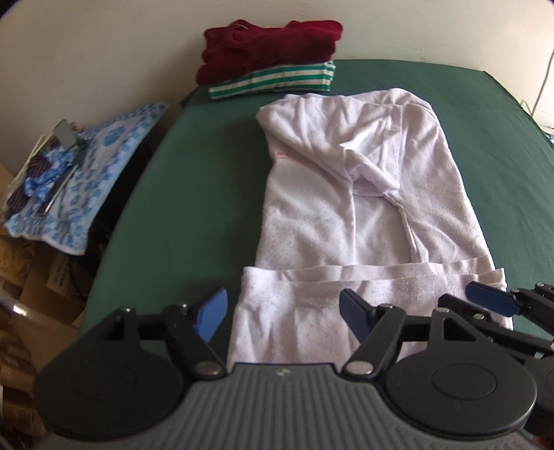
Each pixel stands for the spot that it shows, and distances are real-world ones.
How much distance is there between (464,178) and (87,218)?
0.615 meters

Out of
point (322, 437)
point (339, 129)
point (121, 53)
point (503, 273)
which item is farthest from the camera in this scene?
point (121, 53)

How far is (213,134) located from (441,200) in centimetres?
35.8

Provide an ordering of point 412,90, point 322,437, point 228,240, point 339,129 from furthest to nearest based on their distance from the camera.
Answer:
point 412,90
point 339,129
point 228,240
point 322,437

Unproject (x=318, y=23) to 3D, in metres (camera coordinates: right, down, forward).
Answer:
(0.069, -0.436, 0.414)

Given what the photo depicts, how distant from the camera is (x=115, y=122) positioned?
1.920 ft

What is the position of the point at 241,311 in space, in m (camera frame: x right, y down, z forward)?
(-0.037, 0.068, 0.209)

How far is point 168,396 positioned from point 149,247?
0.287 m

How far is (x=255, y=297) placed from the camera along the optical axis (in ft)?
0.696

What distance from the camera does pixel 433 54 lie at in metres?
0.476

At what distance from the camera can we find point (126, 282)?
27.0cm

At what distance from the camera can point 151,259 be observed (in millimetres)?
283

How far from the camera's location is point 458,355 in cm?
5.7

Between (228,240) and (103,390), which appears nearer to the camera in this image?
(103,390)

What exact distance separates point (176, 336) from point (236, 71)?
18.54 inches

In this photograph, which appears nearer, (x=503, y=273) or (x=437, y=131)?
(x=503, y=273)

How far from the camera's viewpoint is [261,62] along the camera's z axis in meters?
0.396

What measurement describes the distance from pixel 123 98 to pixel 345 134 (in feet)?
2.388

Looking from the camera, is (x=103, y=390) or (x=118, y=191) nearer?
(x=103, y=390)

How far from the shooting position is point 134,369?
53 mm

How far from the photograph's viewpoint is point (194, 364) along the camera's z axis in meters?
0.060

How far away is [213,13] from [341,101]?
1.425ft

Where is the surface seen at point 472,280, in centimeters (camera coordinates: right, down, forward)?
(17.5, 4.7, 19.5)
